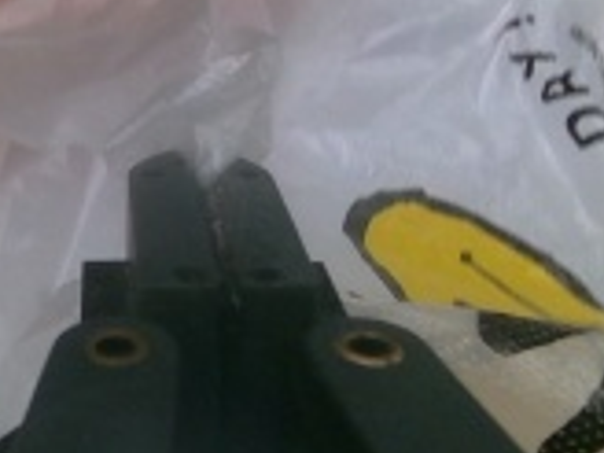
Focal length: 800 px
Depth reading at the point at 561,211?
Estimated at 0.282m.
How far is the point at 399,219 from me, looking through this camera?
Around 0.267m.
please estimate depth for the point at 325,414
Approximately 0.068m.
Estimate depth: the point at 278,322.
0.081m, roughly.
